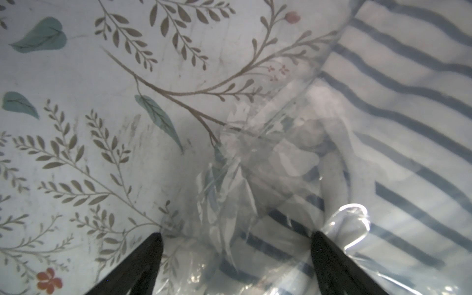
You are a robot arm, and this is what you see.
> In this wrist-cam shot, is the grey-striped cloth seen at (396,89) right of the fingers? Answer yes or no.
yes
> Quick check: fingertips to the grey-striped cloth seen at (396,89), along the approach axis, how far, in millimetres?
34 mm in the pointing direction.
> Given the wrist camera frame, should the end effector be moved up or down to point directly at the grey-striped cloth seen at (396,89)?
Up, as the camera sees it.
